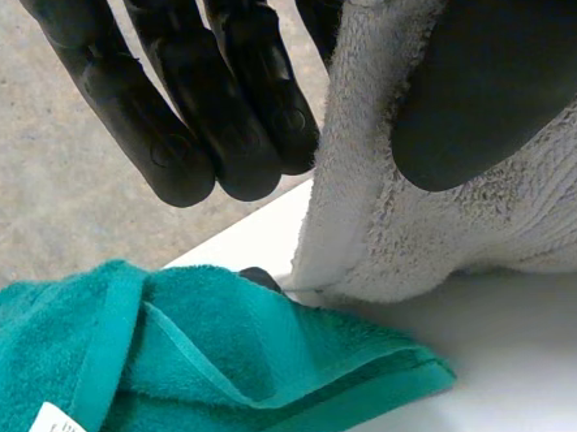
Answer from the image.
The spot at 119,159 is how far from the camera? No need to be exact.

59 cm.

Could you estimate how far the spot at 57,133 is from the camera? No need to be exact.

57 cm.

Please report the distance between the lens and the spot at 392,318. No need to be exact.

29 cm.

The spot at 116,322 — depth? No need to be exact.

28 cm.

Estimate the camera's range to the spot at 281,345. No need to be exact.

27 cm.

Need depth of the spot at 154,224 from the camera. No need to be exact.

63 cm.

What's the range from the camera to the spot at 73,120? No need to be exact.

57 cm.

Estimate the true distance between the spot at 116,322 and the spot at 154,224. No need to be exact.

36 cm.

